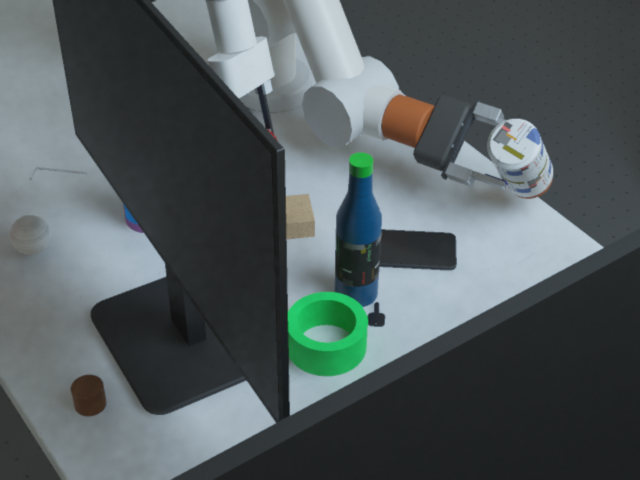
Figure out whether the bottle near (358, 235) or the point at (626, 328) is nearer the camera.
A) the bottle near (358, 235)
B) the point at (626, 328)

B) the point at (626, 328)

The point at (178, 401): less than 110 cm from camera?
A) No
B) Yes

A) No

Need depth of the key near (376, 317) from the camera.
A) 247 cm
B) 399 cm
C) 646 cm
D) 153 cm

D) 153 cm

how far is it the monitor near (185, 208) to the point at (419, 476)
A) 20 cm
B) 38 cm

B) 38 cm

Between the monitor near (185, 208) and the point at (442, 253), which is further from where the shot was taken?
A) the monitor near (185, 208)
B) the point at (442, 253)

B) the point at (442, 253)

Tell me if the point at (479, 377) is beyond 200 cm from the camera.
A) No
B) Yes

A) No

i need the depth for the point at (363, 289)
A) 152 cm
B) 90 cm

A) 152 cm

